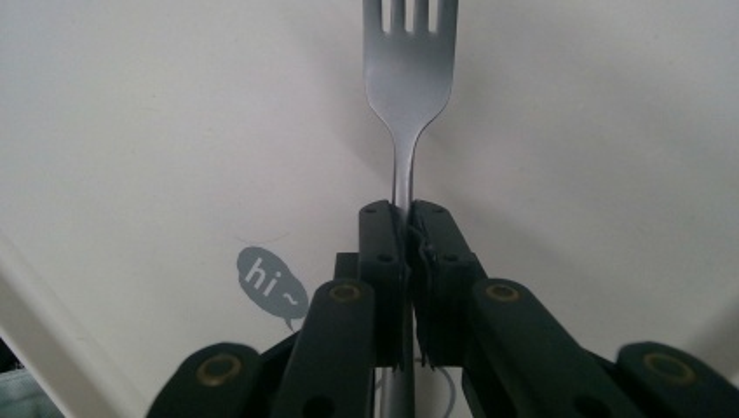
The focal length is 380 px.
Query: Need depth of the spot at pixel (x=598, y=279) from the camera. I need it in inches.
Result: 4.6 inches.
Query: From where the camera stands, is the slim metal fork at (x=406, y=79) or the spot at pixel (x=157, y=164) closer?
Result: The slim metal fork at (x=406, y=79).
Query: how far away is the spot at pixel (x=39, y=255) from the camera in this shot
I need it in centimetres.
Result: 15.8 centimetres.
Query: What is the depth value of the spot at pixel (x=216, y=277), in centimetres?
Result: 14.2 centimetres.
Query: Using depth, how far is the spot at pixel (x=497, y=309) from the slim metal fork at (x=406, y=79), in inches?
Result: 2.4 inches.
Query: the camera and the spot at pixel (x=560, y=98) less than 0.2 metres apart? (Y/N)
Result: Y.
